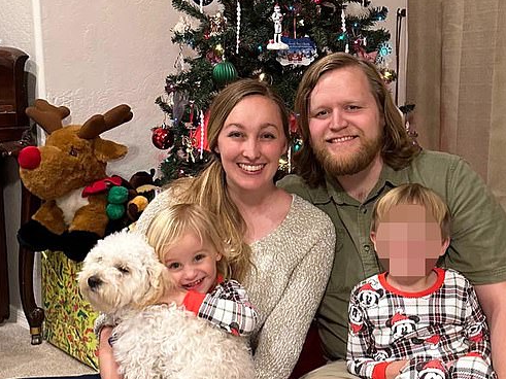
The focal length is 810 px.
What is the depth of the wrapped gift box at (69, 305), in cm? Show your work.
Opposite edges: (43, 252), (95, 370)
Actual size: about 43.9 cm
Size in the image = sqrt((95 - 43)^2 + (370 - 252)^2) = 129 px
Distance = focal length * actual size / size in the image = 810 * 43.9 / 129 = 275.7 cm
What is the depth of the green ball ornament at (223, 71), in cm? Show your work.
Opposite edges: (213, 78), (234, 67)
Actual size: about 7.3 cm
Size in the image = sqrt((234 - 213)^2 + (78 - 67)^2) = 24 px
Distance = focal length * actual size / size in the image = 810 * 7.3 / 24 = 246.4 cm
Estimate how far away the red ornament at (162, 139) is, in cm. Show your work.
Opposite edges: (162, 126), (162, 150)
Actual size: about 7.9 cm
Size in the image = 150 - 126 = 24 px
Distance = focal length * actual size / size in the image = 810 * 7.9 / 24 = 266.6 cm
